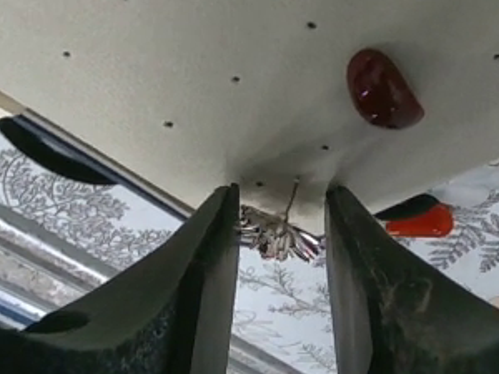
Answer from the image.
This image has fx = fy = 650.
What's the grasp width for the red bead at x=385, y=100?
=> 1.0 centimeters
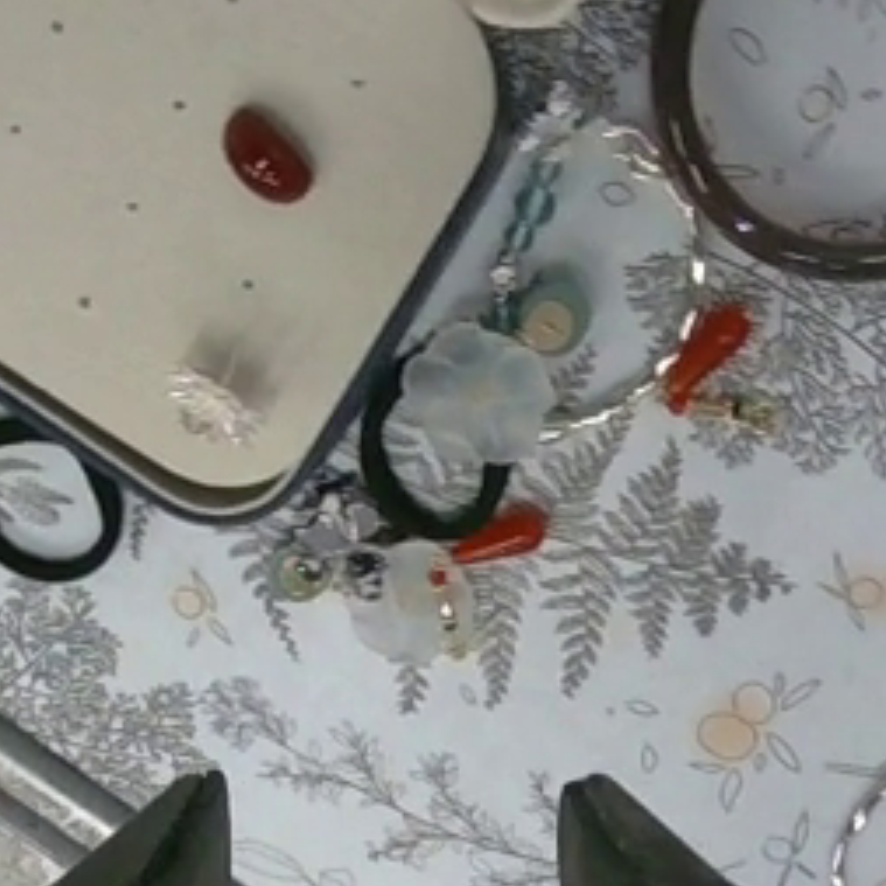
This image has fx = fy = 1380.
What's the grasp width for the frosted flower at x=478, y=386?
=> 3.0 centimeters
